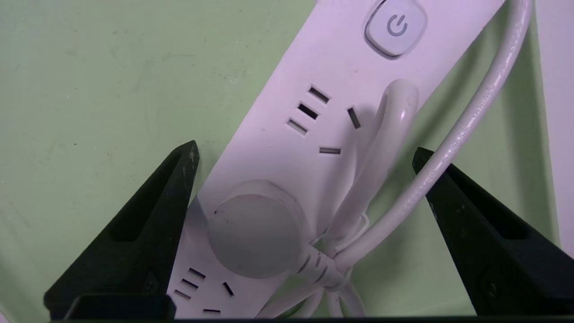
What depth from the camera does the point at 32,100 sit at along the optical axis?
0.422 feet

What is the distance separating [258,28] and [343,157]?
6.5cm

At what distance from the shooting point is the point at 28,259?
0.152 metres

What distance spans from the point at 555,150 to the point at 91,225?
0.228 m

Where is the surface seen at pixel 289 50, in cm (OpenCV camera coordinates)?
(0.1, -3.6, 9.3)

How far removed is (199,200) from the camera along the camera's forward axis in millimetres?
107

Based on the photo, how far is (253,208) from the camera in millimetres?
91

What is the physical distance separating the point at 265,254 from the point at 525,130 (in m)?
0.124

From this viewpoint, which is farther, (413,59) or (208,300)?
(208,300)

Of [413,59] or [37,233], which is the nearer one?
[413,59]

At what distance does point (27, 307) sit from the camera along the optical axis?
6.02 inches

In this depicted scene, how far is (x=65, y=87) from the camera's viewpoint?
0.127 meters

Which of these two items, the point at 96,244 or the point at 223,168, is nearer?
the point at 96,244

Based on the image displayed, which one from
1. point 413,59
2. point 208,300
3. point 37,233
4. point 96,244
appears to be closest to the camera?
point 96,244

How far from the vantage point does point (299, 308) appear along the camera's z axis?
0.507 ft

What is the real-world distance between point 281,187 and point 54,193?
0.392ft

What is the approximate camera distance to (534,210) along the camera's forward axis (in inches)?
5.40

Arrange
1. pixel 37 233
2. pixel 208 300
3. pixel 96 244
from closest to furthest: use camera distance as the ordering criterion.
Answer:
pixel 96 244, pixel 208 300, pixel 37 233

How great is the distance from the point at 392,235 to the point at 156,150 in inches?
4.80

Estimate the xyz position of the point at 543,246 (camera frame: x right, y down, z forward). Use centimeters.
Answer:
(6.5, 2.1, 7.2)

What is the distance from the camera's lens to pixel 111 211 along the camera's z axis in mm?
144

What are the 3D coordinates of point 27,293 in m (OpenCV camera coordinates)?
(-0.139, 0.069, 0.153)
